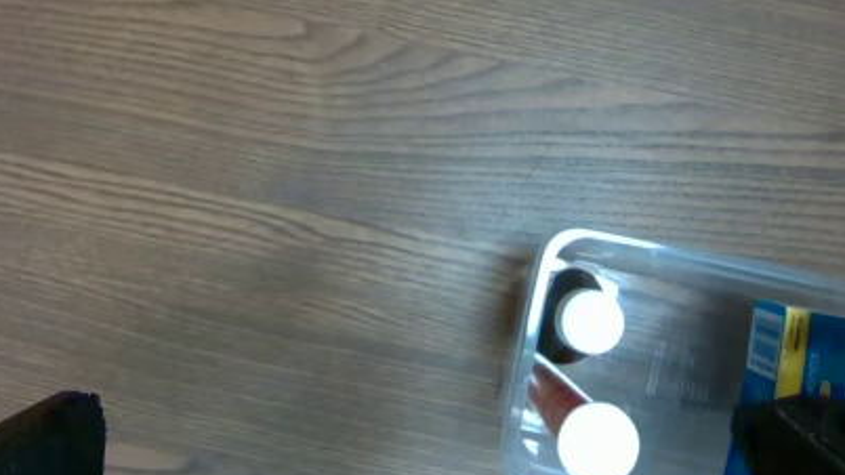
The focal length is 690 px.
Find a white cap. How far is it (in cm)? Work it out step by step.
Position in the image: (600, 438)
Edges: (558, 444), (637, 444)
Span in the image = 637 − 558 = 79 px
True span ≈ 3.3 cm
Depth = focal length × true span ÷ span in the image = 690 × 3.3 ÷ 79 = 28.8 cm
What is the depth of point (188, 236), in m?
0.428
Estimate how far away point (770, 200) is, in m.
0.445
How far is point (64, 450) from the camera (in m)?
0.086
